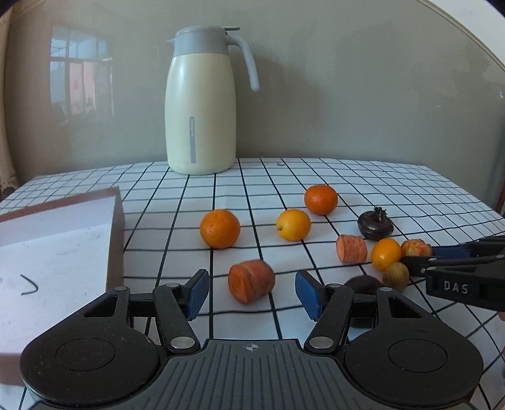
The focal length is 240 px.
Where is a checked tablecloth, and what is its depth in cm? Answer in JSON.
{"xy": [316, 177], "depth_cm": 42.6}
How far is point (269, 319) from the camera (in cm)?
16.4
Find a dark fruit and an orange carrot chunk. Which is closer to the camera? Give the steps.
Dark fruit: pixel (376, 224), depth ≈ 24.4 cm
Orange carrot chunk: pixel (251, 281), depth ≈ 16.8 cm
Compare the depths: 16.8 < 24.4
Closer: orange carrot chunk
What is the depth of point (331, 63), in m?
0.445
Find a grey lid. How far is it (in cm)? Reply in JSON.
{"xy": [201, 42], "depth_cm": 30.6}
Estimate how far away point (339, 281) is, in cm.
19.8
